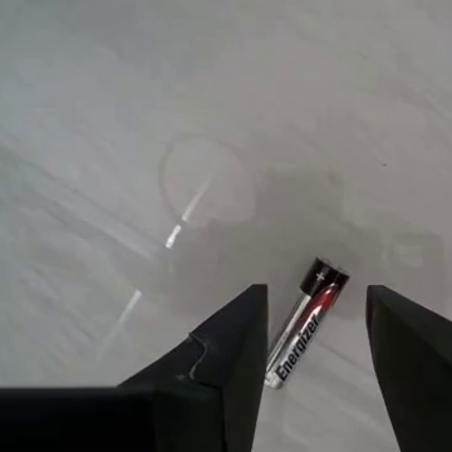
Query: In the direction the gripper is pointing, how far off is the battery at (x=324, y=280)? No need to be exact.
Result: Around 0.04 meters to go.
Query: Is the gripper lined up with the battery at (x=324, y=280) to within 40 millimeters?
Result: yes
